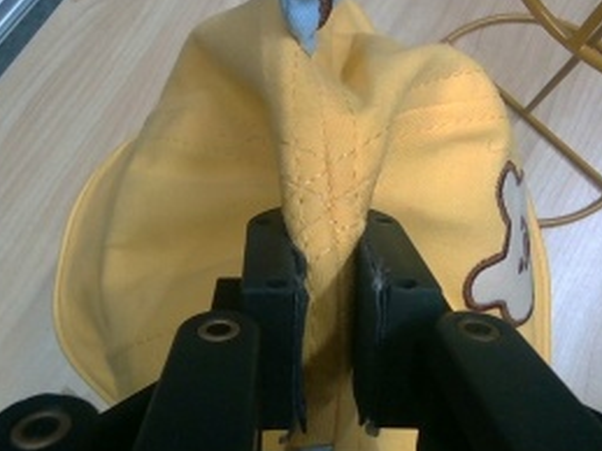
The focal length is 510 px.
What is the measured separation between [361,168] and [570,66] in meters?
0.254

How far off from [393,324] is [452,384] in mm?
15

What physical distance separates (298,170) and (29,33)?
126.1cm

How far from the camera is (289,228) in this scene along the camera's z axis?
0.097 meters

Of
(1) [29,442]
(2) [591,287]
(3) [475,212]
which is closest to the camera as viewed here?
(1) [29,442]

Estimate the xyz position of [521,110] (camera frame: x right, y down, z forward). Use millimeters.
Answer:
(152, -80, 359)

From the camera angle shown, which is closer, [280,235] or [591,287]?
[280,235]

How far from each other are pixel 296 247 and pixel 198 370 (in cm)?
3.6

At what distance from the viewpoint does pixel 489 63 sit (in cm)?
37.4

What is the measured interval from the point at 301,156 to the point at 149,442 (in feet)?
0.195

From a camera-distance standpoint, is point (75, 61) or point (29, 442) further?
point (75, 61)

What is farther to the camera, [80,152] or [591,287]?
[80,152]

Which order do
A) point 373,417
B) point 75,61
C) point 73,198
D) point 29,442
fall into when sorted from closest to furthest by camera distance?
point 29,442
point 373,417
point 73,198
point 75,61

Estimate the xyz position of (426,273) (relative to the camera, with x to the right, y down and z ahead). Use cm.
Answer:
(2.1, 0.8, 8.5)

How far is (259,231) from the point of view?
102 millimetres

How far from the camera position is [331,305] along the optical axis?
0.095m

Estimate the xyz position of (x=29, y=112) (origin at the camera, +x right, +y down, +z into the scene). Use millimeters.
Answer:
(-208, -86, 374)

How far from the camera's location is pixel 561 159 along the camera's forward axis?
0.355 m

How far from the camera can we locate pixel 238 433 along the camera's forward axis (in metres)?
0.054

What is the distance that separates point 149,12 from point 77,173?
14.0 cm

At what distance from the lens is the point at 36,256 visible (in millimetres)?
347

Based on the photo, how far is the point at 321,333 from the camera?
0.094m

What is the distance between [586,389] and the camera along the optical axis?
0.319 metres
